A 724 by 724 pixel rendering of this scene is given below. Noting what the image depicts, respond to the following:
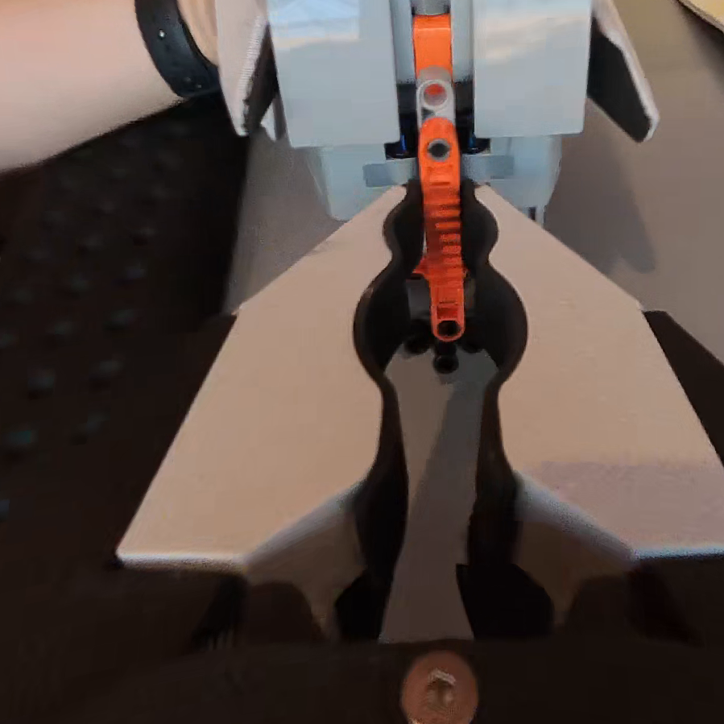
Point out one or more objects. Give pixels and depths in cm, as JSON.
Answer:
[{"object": "thin orange toothed beam", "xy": [442, 247], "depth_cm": 13.5}]

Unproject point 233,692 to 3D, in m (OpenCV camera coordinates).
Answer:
(-0.009, 0.024, 0.058)

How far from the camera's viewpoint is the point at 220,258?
0.272 metres

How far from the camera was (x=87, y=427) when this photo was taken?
0.228 metres

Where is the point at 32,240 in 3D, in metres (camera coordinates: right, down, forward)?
(-0.138, -0.056, 0.293)

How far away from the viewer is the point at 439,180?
0.127 m

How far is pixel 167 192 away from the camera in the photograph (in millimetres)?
288

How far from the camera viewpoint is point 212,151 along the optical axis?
29.8cm

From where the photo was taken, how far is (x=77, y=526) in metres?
0.076

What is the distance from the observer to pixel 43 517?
0.077 metres

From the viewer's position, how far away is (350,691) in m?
0.057
